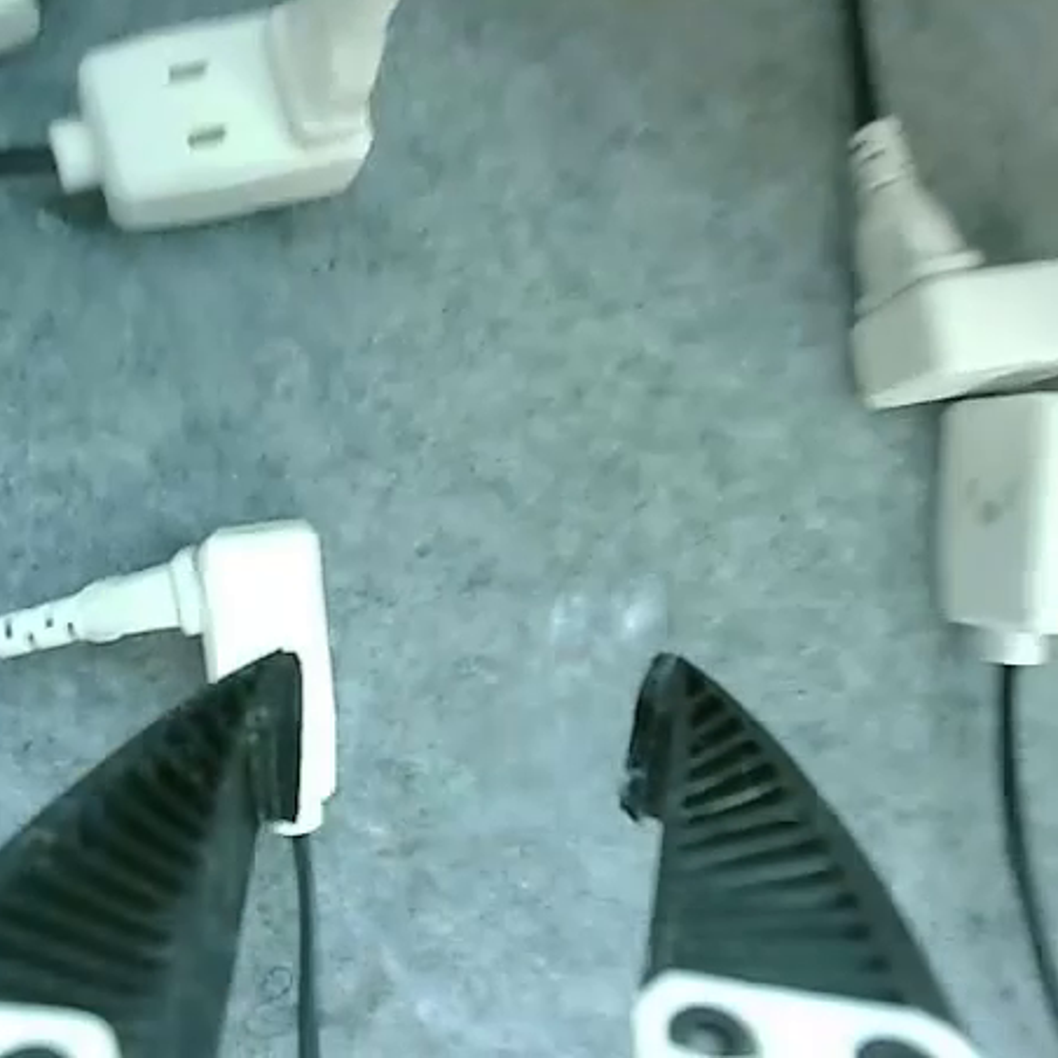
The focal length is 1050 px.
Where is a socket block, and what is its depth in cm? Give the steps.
Pixel: (1024, 523)
Endpoints: (1026, 394), (1026, 663)
Apparent span = 663 - 394 = 269 px
Real span: about 6.0 cm
Depth = focal length * real span / apparent span = 1050 * 6.0 / 269 = 23.4 cm
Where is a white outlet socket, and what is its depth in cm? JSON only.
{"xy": [216, 143], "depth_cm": 19.2}
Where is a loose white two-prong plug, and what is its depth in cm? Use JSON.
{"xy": [263, 614], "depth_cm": 19.0}
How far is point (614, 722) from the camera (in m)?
0.22
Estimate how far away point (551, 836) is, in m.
0.22
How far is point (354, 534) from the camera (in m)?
0.21
